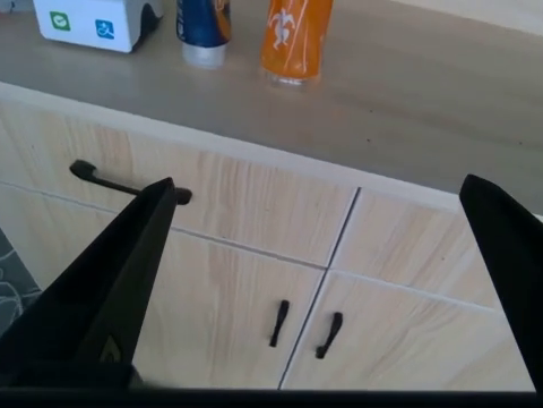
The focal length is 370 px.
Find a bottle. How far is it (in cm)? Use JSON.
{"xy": [208, 37], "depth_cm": 36.6}
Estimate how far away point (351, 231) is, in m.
0.368
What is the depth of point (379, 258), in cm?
39.2
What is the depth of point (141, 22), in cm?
40.5
